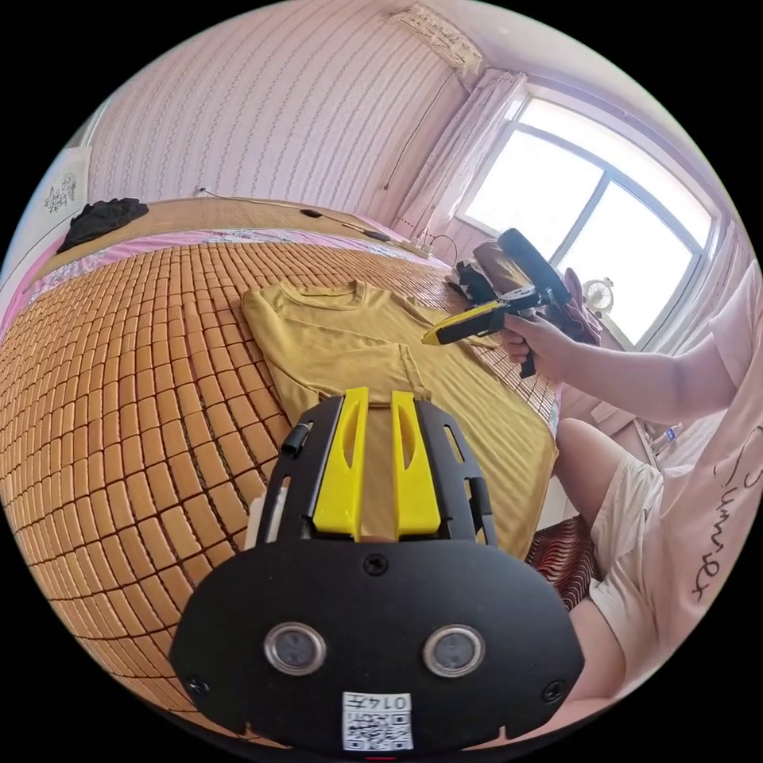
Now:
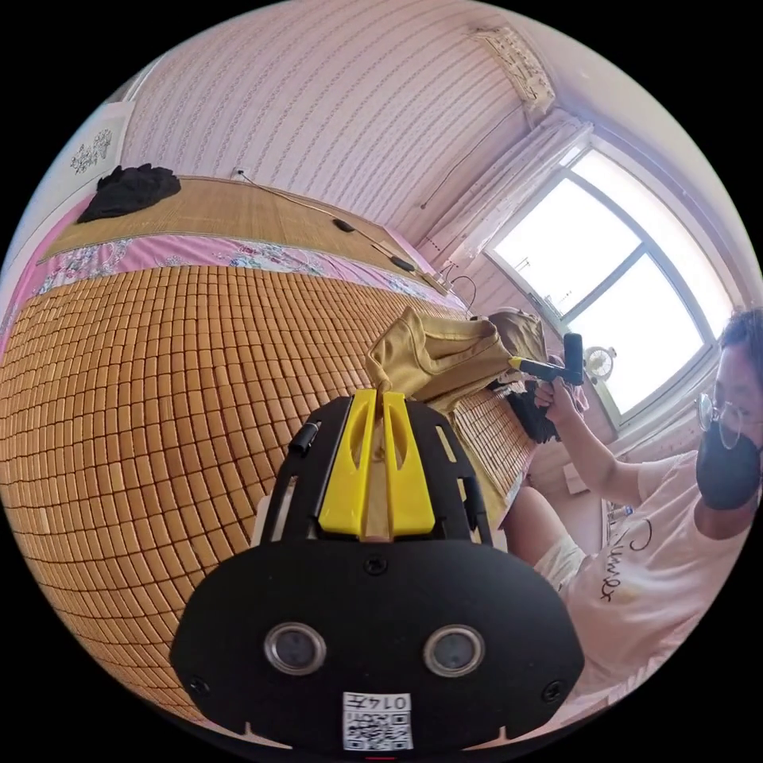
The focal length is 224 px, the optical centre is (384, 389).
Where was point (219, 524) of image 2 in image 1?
[164, 456]
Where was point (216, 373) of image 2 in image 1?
[184, 310]
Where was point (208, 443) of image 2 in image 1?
[166, 367]
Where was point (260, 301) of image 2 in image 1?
[232, 261]
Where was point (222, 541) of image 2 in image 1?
[165, 481]
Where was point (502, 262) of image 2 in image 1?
[477, 223]
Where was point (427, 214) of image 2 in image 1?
[392, 194]
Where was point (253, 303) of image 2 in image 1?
[225, 262]
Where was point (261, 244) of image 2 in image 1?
[230, 229]
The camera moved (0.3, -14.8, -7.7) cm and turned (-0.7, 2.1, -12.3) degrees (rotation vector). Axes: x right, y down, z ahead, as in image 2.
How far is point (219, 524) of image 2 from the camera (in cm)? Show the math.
In image 1: (164, 456)
Lens distortion: too large to triangulate
Depth by eye ≈ 19.6 cm
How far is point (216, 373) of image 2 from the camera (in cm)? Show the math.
In image 1: (184, 310)
Lens distortion: too large to triangulate
Depth by eye ≈ 29.3 cm
